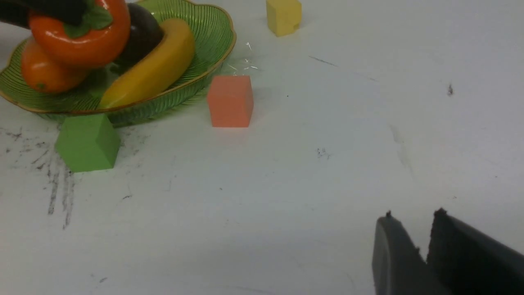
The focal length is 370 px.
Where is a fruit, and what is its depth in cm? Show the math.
Location: (50, 77)
Edge pixels: (21, 57), (73, 87)
Apparent size = √((73 − 21)² + (87 − 57)²) = 60 px
Actual size ≈ 5.6 cm
Distance = focal length × actual size ÷ apparent size = 370 × 5.6 ÷ 60 = 34.5 cm
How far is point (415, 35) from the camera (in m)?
0.448
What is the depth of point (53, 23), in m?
0.312
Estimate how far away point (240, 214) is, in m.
0.277
